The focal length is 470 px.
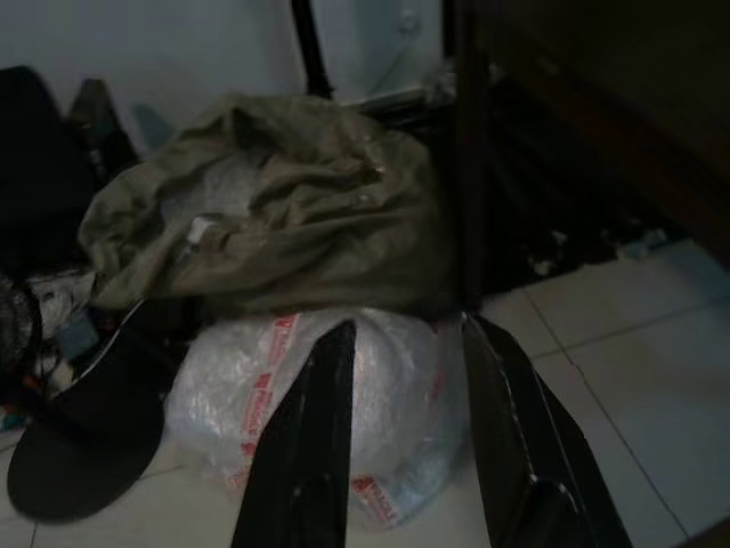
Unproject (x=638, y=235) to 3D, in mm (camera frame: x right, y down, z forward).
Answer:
(580, -81, 1028)

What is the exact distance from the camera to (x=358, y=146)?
0.84 m

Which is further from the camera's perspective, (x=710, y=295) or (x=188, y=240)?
(x=710, y=295)

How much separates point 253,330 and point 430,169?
399 mm

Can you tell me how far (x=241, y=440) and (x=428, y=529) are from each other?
333 millimetres

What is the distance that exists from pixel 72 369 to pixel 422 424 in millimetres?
815

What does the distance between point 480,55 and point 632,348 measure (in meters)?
0.65

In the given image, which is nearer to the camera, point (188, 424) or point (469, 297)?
point (188, 424)

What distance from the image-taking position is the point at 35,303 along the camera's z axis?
681mm

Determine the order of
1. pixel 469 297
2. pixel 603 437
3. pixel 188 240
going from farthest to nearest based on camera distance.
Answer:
pixel 469 297 > pixel 603 437 > pixel 188 240

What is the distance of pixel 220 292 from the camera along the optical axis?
0.79 metres

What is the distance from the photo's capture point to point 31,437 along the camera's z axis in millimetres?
935

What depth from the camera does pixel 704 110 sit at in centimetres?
30.0

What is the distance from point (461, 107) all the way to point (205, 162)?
0.45m

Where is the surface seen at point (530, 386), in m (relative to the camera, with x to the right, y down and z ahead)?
(0.027, 0.020, 0.081)

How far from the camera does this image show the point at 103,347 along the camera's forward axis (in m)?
1.07

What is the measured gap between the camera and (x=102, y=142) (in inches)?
45.10

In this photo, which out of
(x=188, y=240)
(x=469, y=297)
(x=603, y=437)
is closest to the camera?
(x=188, y=240)

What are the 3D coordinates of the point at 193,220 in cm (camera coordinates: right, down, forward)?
(-26.6, -7.7, 69.1)

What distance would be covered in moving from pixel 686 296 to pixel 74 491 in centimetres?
126.1

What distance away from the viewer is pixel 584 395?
0.88 meters

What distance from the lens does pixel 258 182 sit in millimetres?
778

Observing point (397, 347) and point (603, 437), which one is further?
point (603, 437)
